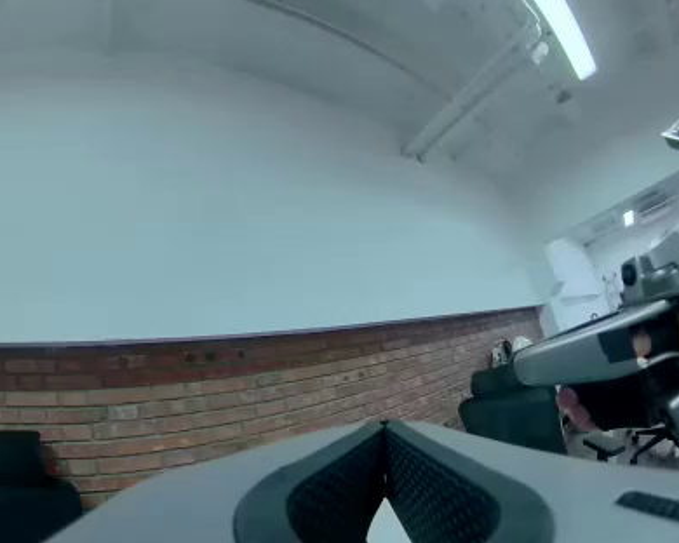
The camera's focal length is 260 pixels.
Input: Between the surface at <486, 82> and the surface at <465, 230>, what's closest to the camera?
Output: the surface at <486, 82>
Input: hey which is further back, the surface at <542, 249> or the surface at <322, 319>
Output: the surface at <542, 249>
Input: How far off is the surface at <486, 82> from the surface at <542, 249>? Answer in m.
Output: roughly 2.01 meters
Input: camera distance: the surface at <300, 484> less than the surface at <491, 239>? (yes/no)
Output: yes
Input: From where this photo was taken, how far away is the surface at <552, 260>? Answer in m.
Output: roughly 2.46 meters
